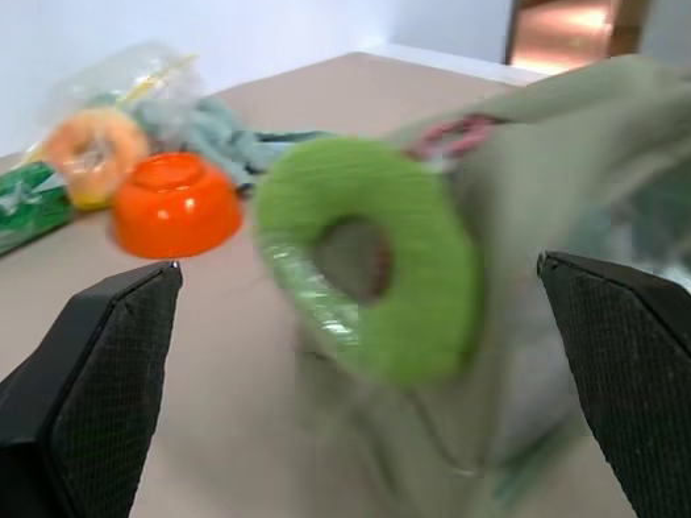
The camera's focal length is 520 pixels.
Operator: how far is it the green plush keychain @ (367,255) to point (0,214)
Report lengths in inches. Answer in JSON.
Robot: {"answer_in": 14}
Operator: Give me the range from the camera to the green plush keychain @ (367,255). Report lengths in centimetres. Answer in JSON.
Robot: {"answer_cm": 16}
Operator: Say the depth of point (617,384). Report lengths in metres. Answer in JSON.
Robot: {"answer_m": 0.08}
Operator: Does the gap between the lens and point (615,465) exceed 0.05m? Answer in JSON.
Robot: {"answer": true}
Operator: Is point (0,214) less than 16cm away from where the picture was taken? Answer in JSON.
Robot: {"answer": false}
